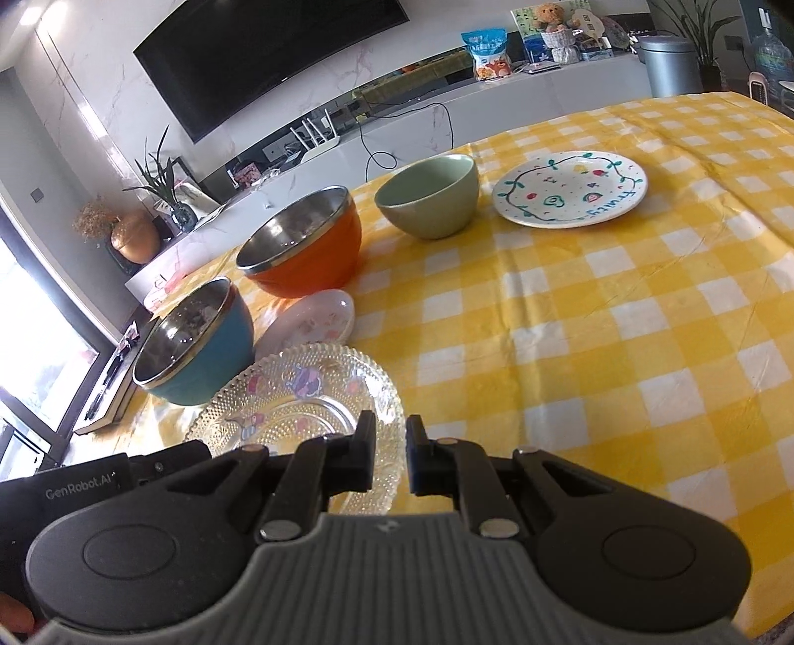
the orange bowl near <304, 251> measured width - 4.2 inches.
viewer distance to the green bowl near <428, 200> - 10.4 inches.
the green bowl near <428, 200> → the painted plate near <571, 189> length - 5.0 inches.
